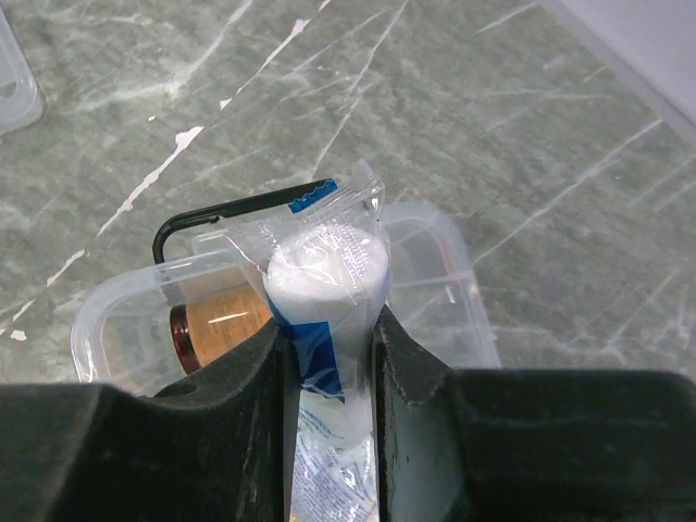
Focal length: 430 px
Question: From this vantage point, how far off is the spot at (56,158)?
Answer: Approx. 27.8 cm.

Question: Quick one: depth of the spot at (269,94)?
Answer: Approx. 31.0 cm.

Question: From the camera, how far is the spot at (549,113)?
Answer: Approx. 35.2 cm.

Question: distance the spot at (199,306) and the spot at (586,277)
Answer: Approx. 29.1 cm.

